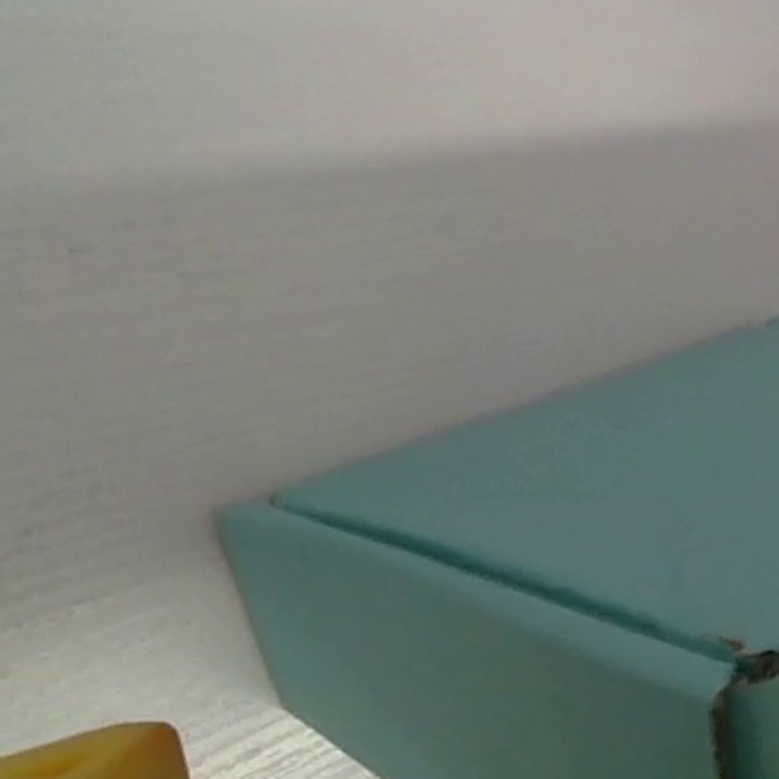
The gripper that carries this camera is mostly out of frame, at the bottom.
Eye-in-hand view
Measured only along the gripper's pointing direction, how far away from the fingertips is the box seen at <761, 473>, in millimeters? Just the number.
36

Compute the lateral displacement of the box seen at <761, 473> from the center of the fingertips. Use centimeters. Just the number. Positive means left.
-2.9

